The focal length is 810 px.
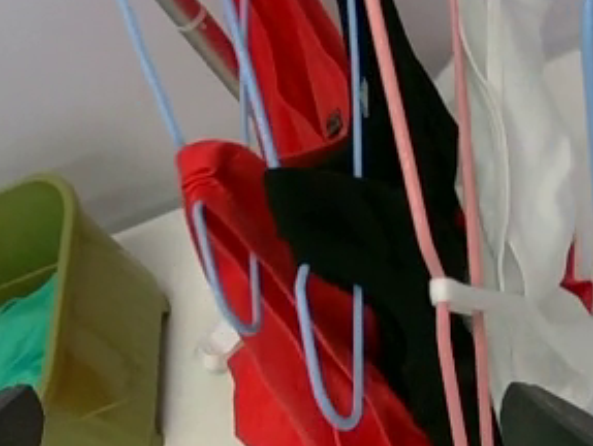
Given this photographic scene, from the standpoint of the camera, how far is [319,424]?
1.585 ft

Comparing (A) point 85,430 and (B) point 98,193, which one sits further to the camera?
(B) point 98,193

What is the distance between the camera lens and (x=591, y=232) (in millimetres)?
603

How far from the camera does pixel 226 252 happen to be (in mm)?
365

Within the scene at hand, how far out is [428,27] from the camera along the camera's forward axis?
72.6cm

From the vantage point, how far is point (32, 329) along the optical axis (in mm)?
749

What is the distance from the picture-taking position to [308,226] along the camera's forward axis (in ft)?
0.99

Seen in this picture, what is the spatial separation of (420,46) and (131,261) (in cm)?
32.6

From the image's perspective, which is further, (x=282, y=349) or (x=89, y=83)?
(x=89, y=83)

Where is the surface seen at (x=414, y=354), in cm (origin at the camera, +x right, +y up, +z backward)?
(6.4, -7.2, -43.5)

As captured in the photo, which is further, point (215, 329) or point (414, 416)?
point (215, 329)

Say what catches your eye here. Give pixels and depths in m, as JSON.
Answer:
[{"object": "green basin", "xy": [110, 364], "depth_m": 0.659}]

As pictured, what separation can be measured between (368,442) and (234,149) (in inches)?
9.07

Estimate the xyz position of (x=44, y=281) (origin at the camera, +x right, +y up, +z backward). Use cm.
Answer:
(-26.3, -6.2, -83.1)

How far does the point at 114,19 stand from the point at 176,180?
21.5 centimetres

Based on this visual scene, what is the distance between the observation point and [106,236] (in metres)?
0.72

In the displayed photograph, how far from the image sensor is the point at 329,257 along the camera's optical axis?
30.9 centimetres

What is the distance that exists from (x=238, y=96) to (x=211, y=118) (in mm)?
217
